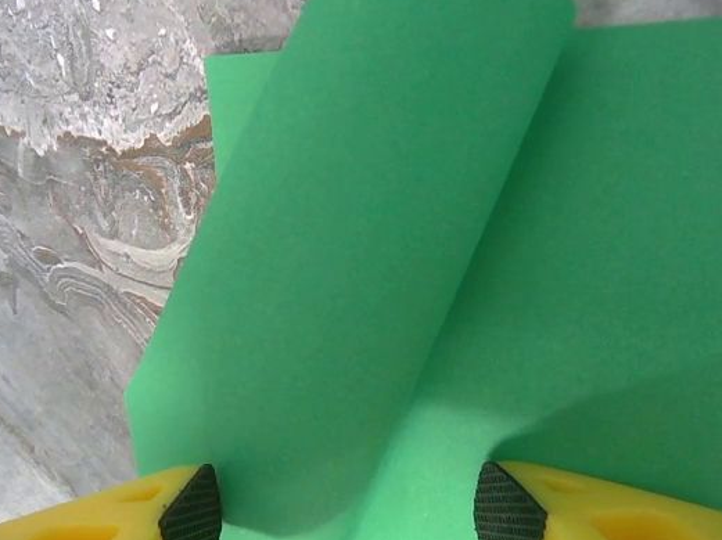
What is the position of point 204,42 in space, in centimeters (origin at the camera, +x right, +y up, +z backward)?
(-2.9, 4.2, -10.0)

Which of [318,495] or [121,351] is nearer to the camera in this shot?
[318,495]

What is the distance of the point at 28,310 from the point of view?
179 millimetres

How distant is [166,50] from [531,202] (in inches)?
3.05

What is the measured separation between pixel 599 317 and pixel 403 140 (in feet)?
0.12

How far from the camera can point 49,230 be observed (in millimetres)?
155

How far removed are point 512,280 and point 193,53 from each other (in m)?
0.07

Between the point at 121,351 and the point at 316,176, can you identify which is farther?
the point at 121,351

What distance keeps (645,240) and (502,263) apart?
1.8cm

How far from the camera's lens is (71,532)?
6.9 cm

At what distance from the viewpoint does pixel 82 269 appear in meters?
0.15

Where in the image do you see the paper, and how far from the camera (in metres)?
[456, 226], 0.076 metres

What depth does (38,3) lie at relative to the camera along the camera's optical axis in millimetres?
126

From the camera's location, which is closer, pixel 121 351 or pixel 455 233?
pixel 455 233

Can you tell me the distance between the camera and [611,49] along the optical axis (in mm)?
64

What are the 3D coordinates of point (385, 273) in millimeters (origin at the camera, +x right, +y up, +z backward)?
(4, -1, -79)

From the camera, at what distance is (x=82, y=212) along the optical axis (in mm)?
142

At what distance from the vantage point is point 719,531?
0.212ft
